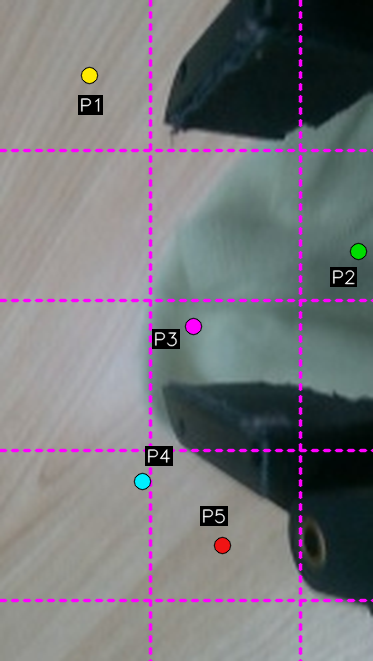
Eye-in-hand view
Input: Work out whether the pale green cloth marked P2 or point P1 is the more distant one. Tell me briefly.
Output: Point P1, it's more distant.
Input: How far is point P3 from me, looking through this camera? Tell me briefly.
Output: Estimated at 6.5 inches.
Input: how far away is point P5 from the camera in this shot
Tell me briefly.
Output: It's about 6.2 inches away.
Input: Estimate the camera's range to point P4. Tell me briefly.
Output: Maybe 6.8 inches.
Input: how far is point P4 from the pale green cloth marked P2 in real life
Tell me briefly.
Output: Close to 3.6 inches.
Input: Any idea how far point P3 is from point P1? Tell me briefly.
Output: Estimated: 3.7 inches.
